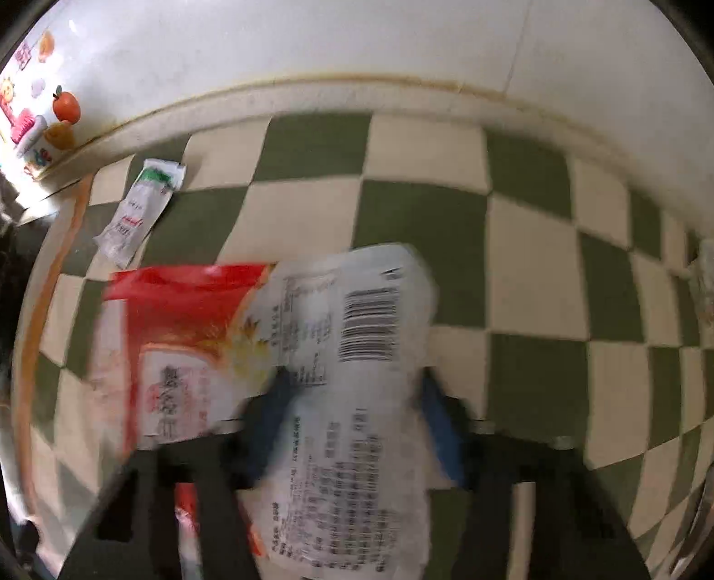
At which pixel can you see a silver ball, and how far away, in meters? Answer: Not in this picture.
Estimate how far from the lens pixel <490, 341> is. In meters, please. Leave out the unit. Answer: 0.143
Find a red-and-white food wrapper. Give the pixel, then the depth in meters. Answer: <247, 351>, 0.137 m
Find a green-and-cream checked tablecloth. Give the pixel, then the depth in meters. Answer: <529, 274>, 0.157 m
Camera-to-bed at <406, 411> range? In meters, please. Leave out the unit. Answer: Not in view.
